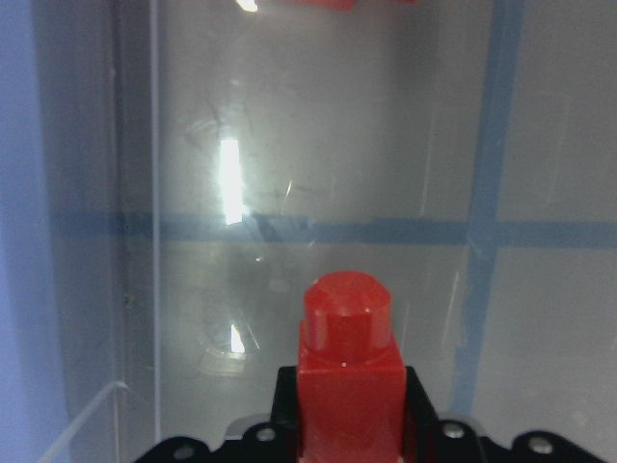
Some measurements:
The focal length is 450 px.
Between the point at [209, 368] and the point at [279, 428], the nearer to the camera turns out to be the point at [279, 428].
The point at [404, 56] appears at a camera distance of 6.8 inches.
Seen from the camera, the point at [222, 289] lies at a depth of 7.8 inches.
From the lens, the point at [599, 100] is about 6.9 inches away.
The range from the camera to the point at [173, 35] is 6.8 inches.
The point at [235, 139] lies at roughly 7.2 inches from the camera.
A string stretched from the point at [404, 56] to the point at [599, 100] would measure 3.2 inches.
In the real scene, the point at [279, 428] and the point at [222, 289] are separated by 3.7 inches, point to point.
